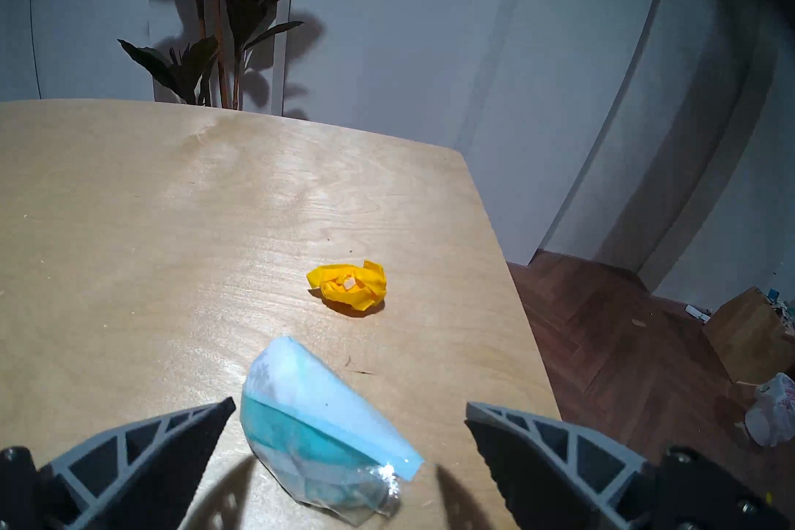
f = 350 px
* **the teal-and-white plastic wrapper at (328, 447) longest visible dimension (mm):** 86
